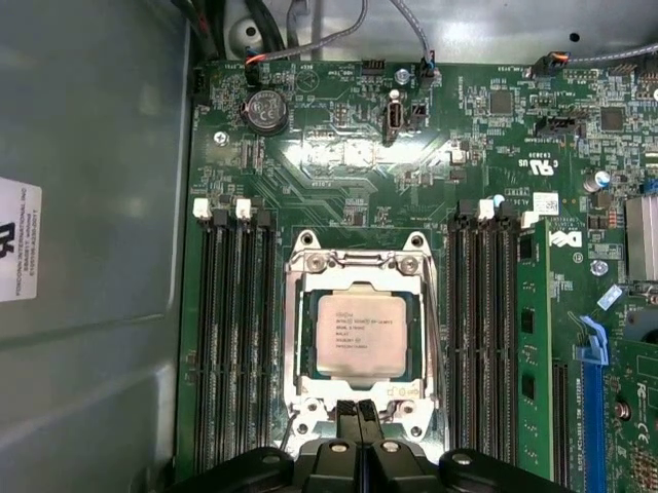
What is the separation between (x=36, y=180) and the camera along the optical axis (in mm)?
108

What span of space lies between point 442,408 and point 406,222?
0.094m

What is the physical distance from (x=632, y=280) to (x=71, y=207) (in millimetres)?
246

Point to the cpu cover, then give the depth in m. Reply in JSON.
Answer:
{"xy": [359, 267], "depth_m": 0.201}

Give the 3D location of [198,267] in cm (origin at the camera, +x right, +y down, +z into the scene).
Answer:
(-6.5, 0.8, 20.6)

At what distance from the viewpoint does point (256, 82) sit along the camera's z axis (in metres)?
0.213

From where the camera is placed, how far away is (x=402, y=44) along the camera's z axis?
22.9 cm

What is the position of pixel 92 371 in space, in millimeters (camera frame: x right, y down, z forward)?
(-79, 40, 135)

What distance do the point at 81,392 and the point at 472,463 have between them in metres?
0.120

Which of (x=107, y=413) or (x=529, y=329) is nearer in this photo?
(x=107, y=413)

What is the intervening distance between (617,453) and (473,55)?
0.212 metres

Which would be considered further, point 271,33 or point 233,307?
point 271,33

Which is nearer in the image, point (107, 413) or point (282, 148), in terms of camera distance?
point (107, 413)

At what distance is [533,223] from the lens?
0.185 m

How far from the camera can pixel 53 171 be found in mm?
115

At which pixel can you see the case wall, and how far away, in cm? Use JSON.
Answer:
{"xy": [94, 258], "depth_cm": 13.5}

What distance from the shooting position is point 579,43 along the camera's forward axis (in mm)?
229

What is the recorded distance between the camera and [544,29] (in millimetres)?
229

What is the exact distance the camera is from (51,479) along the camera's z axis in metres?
0.119
